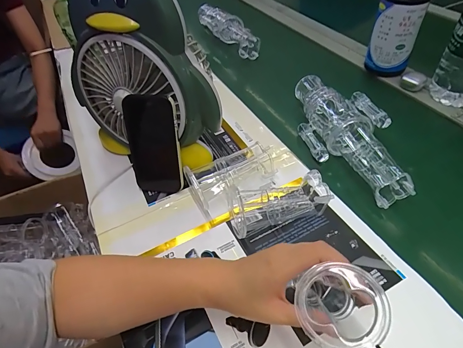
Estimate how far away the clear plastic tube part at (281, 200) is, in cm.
42.5
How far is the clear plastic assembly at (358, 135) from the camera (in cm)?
50.8
